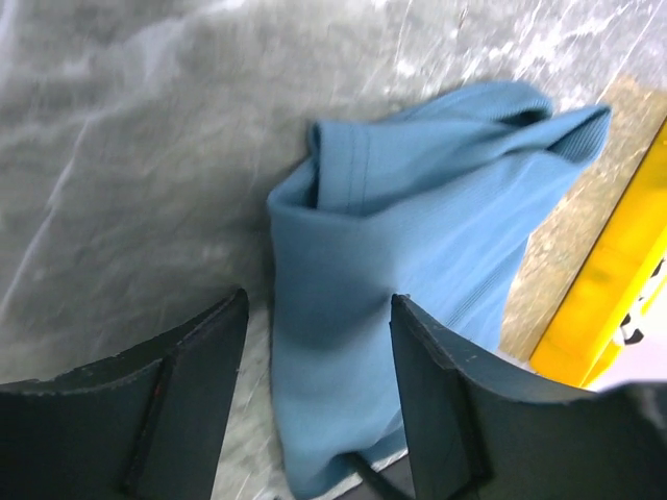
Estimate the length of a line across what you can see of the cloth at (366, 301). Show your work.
Physical size ≈ 20.2 cm
Opposite edges: (283, 458), (483, 83)
Apparent size = √((483 - 283)² + (458 - 83)²) = 425 px
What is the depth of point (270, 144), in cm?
13.0
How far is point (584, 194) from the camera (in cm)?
36.4
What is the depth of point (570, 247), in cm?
41.1
